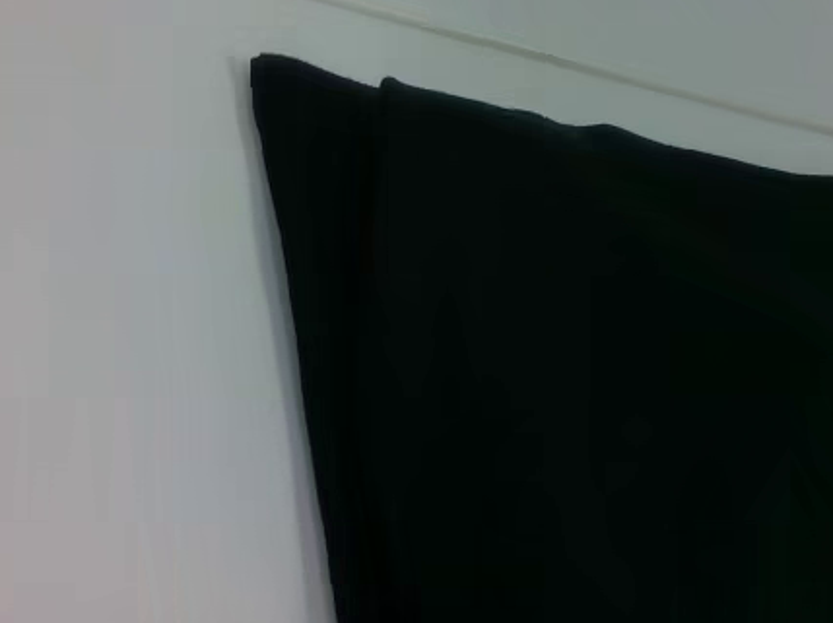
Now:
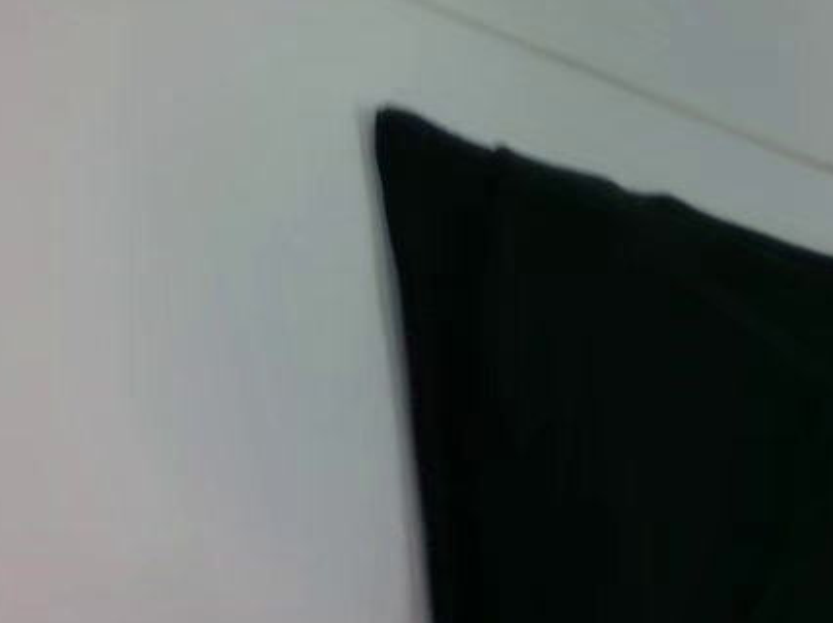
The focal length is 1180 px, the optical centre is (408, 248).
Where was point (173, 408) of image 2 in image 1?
[69, 530]
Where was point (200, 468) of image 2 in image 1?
[107, 601]
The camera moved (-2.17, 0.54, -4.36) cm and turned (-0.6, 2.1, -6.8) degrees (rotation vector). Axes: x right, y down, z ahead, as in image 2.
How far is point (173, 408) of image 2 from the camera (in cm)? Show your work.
Match in image 1: (69, 530)
Lens distortion: small
Corrected for the turn = (69, 530) rotated by (0.6, -2.1, 6.8) degrees = (-8, 475)
Shift in x = -8 - 173 = -181 px
Pixels from centre = -8 - 408 = -416 px
Depth = (focal length * move right - pixels from centre * move ahead) / shift = (1180 * (-2.17) - (-416) * (-4.36)) / (-181) = (-2560.6 - 1813.76) / (-181) = -4374.36 / (-181) = 24.2 cm
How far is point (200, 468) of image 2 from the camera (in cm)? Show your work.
Match in image 1: (107, 601)
Lens distortion: small
Corrected for the turn = (107, 601) rotated by (0.6, -2.1, 6.8) degrees = (22, 550)
Shift in x = 22 - 200 = -178 px
Pixels from centre = 22 - 408 = -386 px
Depth = (focal length * move right - pixels from centre * move ahead) / shift = (1180 * (-2.17) - (-386) * (-4.36)) / (-178) = (-2560.6 - 1682.96) / (-178) = -4243.56 / (-178) = 23.8 cm
